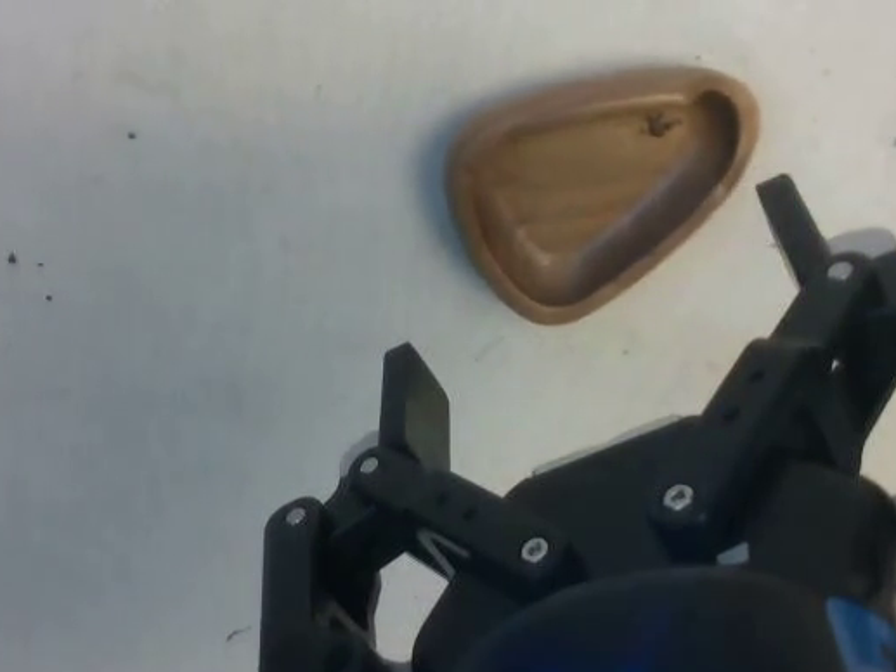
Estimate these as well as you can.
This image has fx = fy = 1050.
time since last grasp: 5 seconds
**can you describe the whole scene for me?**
a black two-fingered gripper comes in from the bottom and right of the view, with its fingers open. just past it sits a brown, roughly triangular dish with a dark mark inside. the surface underneath is pale and mostly bare, with a few tiny dark specks.

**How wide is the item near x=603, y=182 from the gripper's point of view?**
approximately 94 millimeters

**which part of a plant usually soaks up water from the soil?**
the roots

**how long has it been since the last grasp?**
it's been 5 seconds since the last grasp.

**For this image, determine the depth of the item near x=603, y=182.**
approximately 339 millimeters

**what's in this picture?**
a black robot gripper is reaching toward a shallow brown dish with rounded corners on a pale surface.

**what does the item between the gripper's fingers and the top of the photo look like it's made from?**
it looks like it's made of wood.

